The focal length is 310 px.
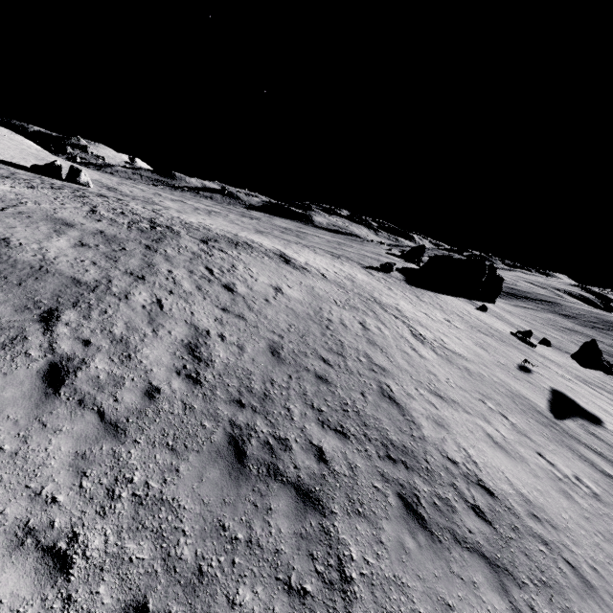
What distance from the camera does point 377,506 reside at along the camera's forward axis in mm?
6547

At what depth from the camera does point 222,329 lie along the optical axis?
414 inches

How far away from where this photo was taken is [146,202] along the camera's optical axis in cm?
4278

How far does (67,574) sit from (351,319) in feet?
45.0

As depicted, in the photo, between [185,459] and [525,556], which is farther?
[525,556]

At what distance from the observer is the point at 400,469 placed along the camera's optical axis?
769 centimetres

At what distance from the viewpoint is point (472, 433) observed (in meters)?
10.5

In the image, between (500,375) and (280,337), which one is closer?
(280,337)

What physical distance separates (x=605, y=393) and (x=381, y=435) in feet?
109

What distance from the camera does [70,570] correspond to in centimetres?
413

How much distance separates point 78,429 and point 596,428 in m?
23.5

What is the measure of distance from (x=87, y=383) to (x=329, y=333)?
886 cm

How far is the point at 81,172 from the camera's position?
37.1 meters

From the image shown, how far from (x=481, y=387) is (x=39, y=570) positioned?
16.8 meters

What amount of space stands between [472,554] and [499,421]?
24.8ft

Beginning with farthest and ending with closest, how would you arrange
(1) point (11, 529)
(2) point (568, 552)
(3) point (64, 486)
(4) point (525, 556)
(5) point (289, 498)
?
1. (2) point (568, 552)
2. (4) point (525, 556)
3. (5) point (289, 498)
4. (3) point (64, 486)
5. (1) point (11, 529)

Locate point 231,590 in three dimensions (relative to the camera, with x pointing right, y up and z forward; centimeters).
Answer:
(-111, -419, 453)

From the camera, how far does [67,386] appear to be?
6465mm

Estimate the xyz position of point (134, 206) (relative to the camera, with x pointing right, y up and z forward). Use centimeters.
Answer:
(-1551, 903, 2766)

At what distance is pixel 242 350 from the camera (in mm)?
9875

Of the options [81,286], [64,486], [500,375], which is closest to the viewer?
[64,486]

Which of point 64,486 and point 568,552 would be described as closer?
point 64,486

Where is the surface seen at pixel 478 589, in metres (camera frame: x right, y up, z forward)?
(3.22, -5.30, 5.73)
